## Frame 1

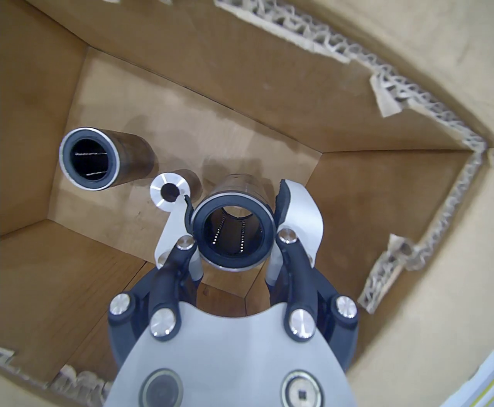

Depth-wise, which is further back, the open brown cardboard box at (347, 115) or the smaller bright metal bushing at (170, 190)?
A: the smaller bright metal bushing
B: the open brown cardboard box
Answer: A
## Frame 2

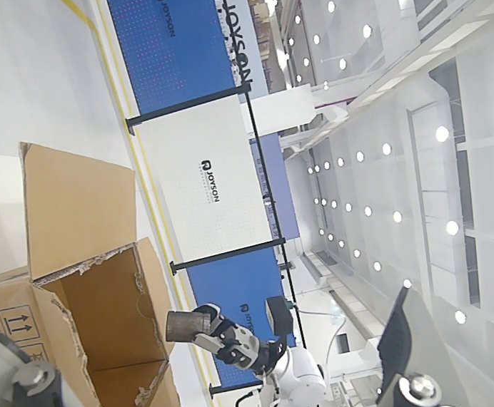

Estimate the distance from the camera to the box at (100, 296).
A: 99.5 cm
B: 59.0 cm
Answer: B
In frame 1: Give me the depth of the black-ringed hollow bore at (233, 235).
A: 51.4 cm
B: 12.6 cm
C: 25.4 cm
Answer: B
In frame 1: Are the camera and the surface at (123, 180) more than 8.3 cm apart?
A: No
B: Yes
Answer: B
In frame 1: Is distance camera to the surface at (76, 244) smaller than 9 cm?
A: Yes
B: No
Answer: B
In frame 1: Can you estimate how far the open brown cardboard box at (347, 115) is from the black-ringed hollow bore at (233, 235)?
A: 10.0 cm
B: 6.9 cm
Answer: A
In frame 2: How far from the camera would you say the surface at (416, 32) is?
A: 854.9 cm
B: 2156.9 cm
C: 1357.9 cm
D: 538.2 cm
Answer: D
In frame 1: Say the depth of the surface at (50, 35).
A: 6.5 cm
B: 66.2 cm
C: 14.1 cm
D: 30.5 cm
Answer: C
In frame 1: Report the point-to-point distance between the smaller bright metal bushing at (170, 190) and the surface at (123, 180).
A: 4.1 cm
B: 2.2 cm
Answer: A
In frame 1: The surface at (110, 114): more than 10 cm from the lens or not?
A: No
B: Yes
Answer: B
